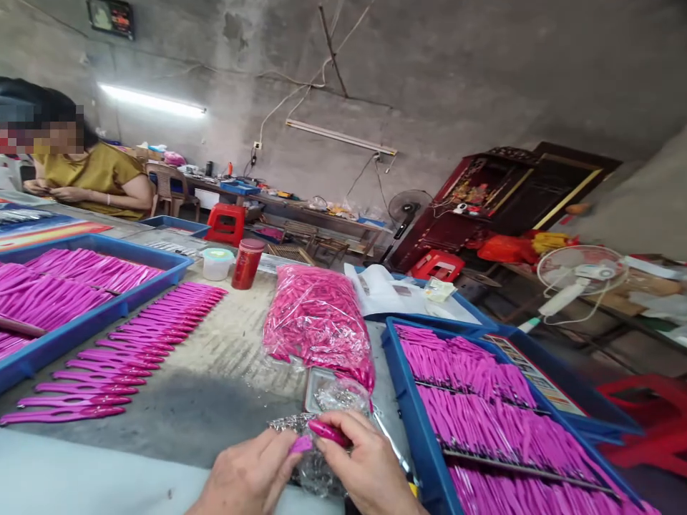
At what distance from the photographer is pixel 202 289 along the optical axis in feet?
1.71

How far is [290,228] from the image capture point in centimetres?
216.8

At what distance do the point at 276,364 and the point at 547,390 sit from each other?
2.856 ft

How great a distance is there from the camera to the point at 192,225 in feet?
4.03

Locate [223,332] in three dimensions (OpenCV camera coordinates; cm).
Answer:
(-25.8, 21.5, 44.0)

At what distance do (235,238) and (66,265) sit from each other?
201.5 cm

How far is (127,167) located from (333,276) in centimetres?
112.5

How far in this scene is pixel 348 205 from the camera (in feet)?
8.88

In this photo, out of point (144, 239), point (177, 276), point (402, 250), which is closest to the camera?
point (177, 276)

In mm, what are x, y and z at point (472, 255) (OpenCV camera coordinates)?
(1778, -25, 3506)

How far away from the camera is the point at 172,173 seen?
5.859ft

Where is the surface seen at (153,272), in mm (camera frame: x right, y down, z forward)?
(-423, 46, 434)

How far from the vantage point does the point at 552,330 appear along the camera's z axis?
2.74m

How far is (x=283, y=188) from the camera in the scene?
9.096 ft

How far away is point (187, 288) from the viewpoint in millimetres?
509

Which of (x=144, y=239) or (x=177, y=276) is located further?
(x=144, y=239)

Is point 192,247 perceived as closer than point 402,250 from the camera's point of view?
Yes

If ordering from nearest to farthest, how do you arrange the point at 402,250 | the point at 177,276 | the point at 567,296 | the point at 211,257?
the point at 177,276
the point at 211,257
the point at 567,296
the point at 402,250

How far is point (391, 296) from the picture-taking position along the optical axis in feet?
2.32

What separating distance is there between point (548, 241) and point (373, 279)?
2.68 m

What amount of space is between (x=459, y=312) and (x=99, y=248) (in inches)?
46.11

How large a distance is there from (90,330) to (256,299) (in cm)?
33.2

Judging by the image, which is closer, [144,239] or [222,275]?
[222,275]
